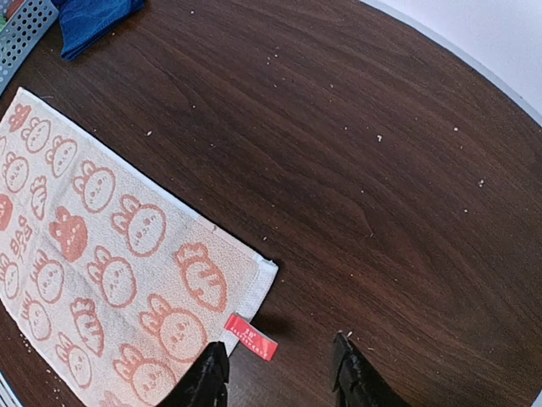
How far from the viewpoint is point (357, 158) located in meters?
0.243

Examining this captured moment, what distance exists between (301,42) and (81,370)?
1.400 ft

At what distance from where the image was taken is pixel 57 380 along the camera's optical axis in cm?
22.0

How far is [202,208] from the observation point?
24.6 cm

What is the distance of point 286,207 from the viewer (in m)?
0.240

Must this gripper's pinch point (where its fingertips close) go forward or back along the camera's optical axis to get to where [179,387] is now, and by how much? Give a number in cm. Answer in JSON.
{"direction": "back", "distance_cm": 3.0}

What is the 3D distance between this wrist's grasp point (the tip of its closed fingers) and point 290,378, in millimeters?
150

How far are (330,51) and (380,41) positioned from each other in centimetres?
6.1

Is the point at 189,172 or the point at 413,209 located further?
the point at 189,172

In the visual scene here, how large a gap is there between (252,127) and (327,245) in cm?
12.5

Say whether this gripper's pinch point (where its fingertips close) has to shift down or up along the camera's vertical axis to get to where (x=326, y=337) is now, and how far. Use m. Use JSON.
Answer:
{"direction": "down", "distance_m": 0.055}

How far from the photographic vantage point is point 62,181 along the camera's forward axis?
26.8 cm

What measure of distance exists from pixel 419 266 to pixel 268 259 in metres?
0.129

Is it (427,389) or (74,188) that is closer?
(427,389)

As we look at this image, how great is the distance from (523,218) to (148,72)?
43.8 cm

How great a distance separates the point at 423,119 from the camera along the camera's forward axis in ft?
0.807

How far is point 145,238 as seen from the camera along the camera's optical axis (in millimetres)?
245

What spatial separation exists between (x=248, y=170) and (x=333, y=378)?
19.4 centimetres

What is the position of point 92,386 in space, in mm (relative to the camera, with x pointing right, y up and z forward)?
(-193, -195, 217)

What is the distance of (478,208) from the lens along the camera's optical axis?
0.223 metres

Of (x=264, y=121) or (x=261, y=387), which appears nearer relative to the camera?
(x=261, y=387)

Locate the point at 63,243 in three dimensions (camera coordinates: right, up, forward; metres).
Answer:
(-0.230, -0.046, 0.253)

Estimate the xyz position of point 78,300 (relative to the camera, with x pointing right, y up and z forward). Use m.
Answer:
(-0.204, -0.102, 0.238)

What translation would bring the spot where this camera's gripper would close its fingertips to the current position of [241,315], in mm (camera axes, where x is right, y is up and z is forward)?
(-29, -39, 131)

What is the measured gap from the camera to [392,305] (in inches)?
8.43
